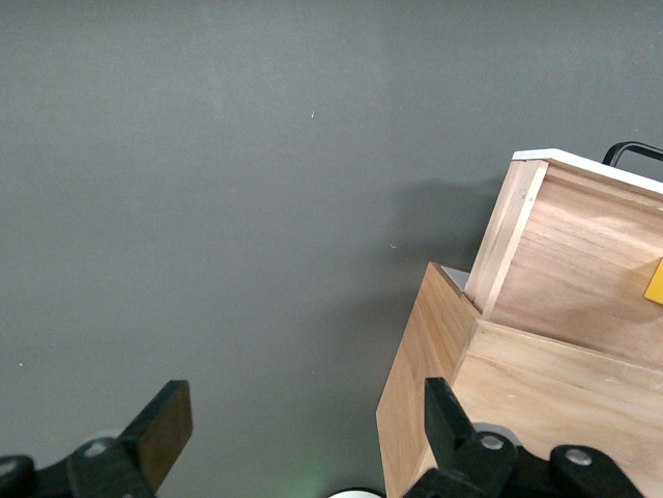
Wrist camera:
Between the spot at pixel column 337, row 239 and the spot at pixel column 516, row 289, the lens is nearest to the spot at pixel column 516, row 289.
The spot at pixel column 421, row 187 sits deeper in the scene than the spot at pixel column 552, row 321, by 8cm.
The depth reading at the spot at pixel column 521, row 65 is 50cm.
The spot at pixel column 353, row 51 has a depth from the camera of 50cm.
